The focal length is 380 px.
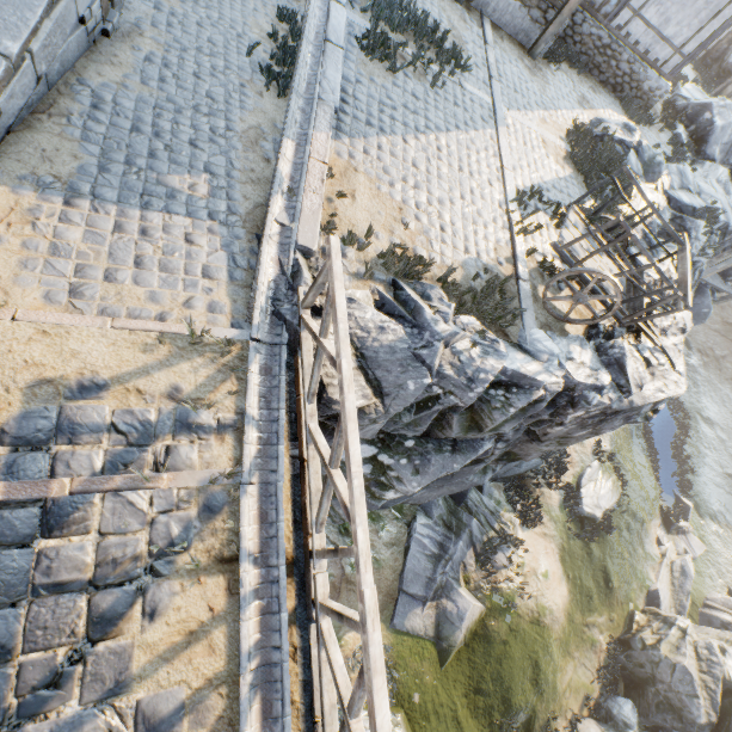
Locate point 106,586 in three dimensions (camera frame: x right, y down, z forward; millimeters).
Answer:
(-2056, 1748, 2990)

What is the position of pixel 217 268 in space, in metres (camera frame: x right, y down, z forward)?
(-1.81, -1.20, 4.63)

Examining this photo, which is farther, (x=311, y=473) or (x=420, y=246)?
(x=420, y=246)

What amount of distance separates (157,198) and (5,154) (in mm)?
1522

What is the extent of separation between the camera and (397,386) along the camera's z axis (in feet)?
16.4

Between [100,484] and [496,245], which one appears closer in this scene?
[100,484]

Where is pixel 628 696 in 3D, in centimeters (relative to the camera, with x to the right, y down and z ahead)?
(1045, 1317, 1533)

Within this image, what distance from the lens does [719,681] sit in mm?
14593

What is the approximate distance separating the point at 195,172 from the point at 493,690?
50.2 ft

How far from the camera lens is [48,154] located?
4.45 meters

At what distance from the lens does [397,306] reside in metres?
5.33

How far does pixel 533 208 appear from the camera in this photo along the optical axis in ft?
26.8

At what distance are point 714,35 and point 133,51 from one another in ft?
53.0

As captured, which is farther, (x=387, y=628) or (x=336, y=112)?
(x=387, y=628)

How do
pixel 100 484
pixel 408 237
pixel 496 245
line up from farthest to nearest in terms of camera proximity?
1. pixel 496 245
2. pixel 408 237
3. pixel 100 484

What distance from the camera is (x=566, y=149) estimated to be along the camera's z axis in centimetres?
995

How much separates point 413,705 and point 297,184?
1280 centimetres

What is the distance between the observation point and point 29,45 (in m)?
4.42

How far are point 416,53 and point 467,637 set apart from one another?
49.8 feet

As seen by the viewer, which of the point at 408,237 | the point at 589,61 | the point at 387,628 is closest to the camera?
the point at 408,237

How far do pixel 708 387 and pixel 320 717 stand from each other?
35616 mm

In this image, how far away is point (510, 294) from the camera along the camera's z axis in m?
6.79

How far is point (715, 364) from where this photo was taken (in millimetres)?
29070
